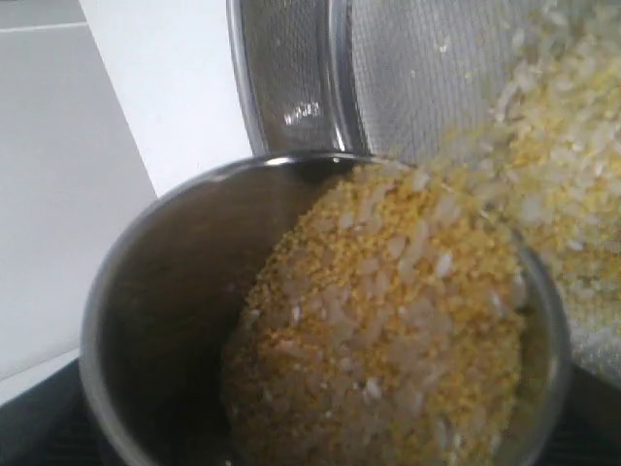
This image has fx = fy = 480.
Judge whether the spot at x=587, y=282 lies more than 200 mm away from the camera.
nope

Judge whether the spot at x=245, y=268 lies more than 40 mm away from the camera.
yep

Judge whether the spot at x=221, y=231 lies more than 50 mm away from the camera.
yep

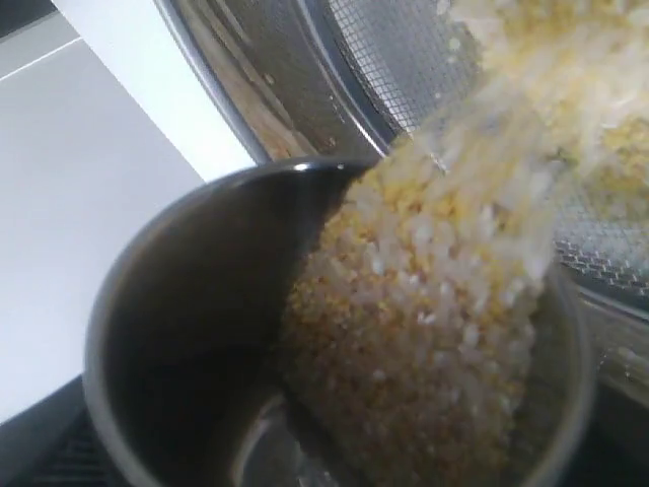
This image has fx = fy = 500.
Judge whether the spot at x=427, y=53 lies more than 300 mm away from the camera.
nope

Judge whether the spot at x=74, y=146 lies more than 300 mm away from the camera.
yep

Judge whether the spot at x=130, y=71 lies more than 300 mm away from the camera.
yep

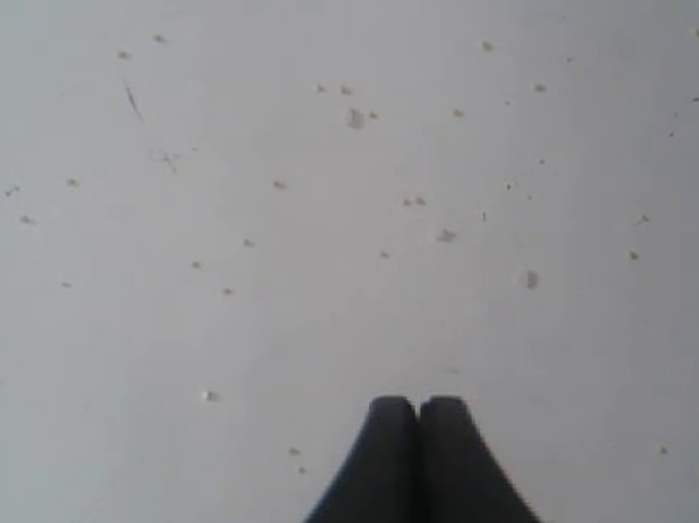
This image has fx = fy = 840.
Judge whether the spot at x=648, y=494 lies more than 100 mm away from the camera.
yep

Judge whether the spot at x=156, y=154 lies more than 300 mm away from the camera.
nope

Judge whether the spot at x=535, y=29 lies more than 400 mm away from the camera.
nope

